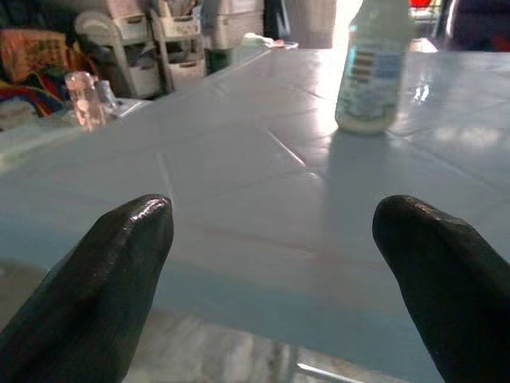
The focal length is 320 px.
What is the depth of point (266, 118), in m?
0.39
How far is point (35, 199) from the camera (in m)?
0.25
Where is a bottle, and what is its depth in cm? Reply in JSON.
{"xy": [379, 29], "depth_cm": 26.4}
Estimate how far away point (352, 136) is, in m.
0.34
